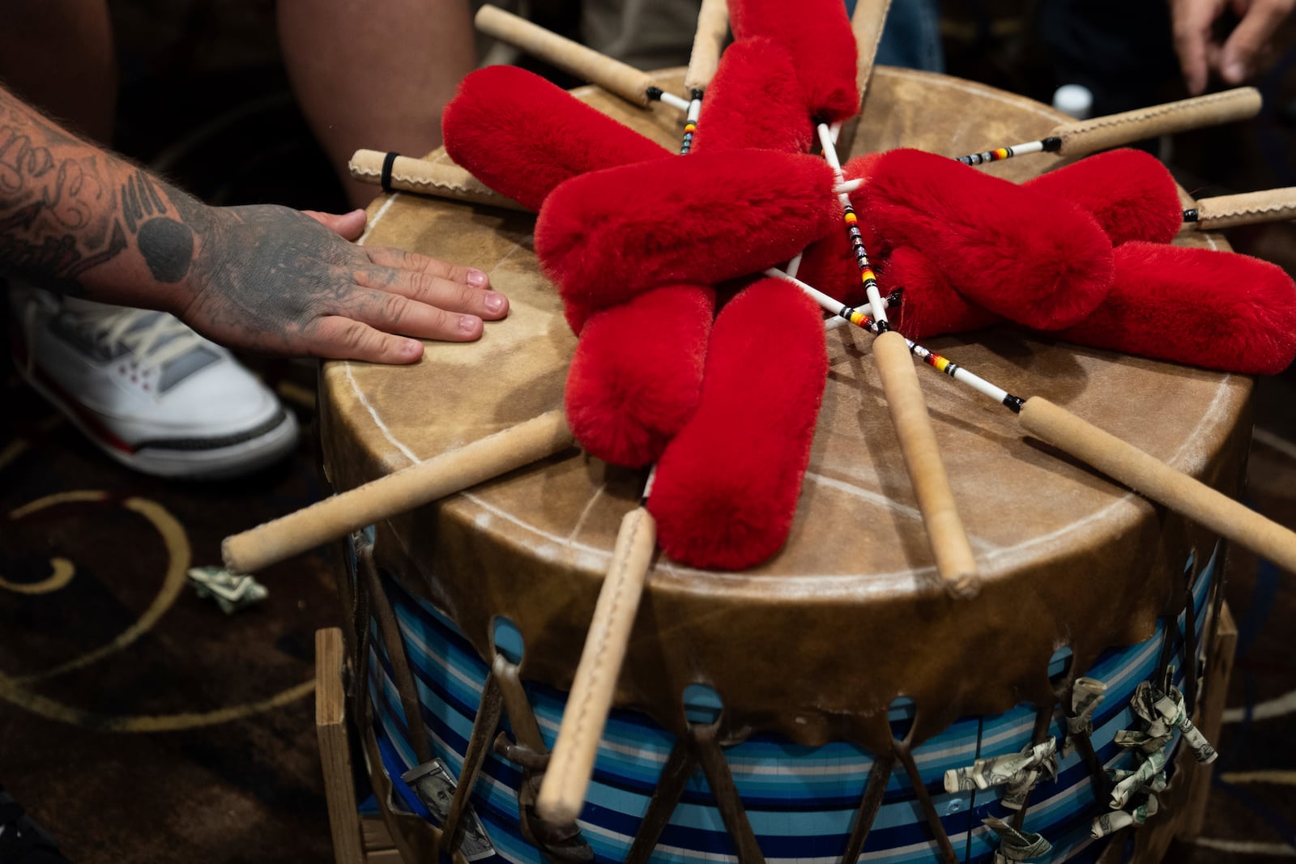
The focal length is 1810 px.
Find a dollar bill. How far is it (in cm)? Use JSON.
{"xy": [1004, 768], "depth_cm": 120.0}
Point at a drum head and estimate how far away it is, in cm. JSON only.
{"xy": [846, 508], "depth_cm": 117.0}
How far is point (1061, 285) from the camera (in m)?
1.217
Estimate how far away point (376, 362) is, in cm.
129.4
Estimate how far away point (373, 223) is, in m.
1.448
